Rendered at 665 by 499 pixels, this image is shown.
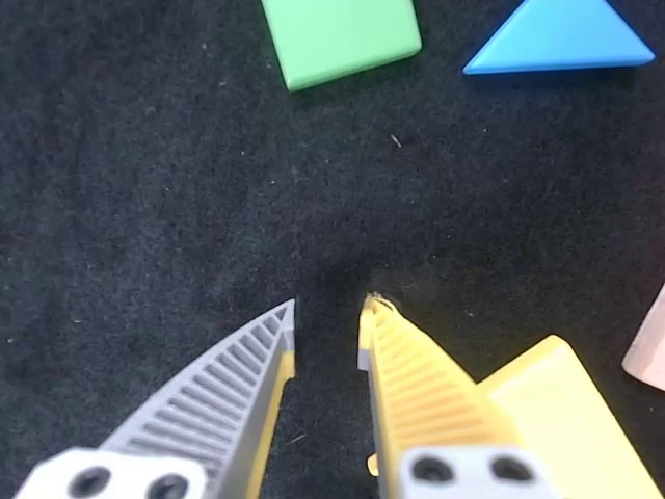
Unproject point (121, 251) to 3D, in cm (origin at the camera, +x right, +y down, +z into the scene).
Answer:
(-6.6, 0.1, 14.7)

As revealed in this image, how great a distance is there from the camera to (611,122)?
13.7cm

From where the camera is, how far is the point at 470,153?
0.139 meters

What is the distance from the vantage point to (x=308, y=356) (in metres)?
0.148

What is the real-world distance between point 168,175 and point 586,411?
0.145 m

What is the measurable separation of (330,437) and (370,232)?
6.7 centimetres

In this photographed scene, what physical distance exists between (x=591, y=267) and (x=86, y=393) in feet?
0.537

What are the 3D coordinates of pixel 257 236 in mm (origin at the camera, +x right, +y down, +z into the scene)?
(-23, -4, 144)

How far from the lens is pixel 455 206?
0.462 ft

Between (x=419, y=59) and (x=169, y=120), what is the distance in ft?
0.249

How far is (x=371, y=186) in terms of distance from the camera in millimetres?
141

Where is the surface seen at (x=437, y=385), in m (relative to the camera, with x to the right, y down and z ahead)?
(0.023, 0.029, 0.100)

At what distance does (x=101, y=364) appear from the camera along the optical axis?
0.152 m

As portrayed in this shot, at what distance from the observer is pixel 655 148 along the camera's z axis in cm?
13.7

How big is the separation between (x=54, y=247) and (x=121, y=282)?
0.023 metres

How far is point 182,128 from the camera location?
0.464 feet

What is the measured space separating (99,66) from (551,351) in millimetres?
160

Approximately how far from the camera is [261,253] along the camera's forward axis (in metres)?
0.145
